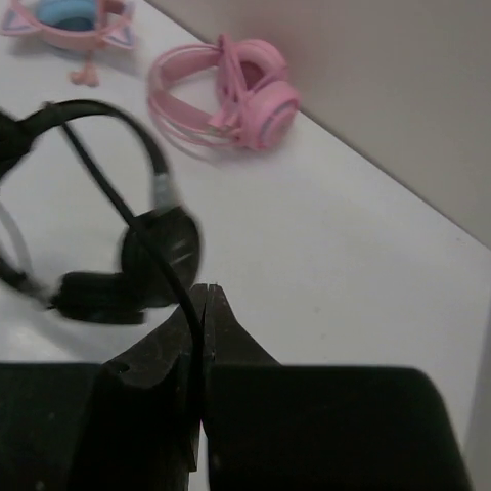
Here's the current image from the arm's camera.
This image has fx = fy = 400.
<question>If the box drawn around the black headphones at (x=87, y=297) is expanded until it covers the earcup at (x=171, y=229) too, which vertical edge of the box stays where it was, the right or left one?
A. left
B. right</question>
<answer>A</answer>
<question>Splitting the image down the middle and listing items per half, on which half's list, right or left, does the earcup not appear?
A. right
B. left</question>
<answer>A</answer>
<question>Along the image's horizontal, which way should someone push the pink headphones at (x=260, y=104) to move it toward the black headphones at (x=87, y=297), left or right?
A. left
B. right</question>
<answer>A</answer>
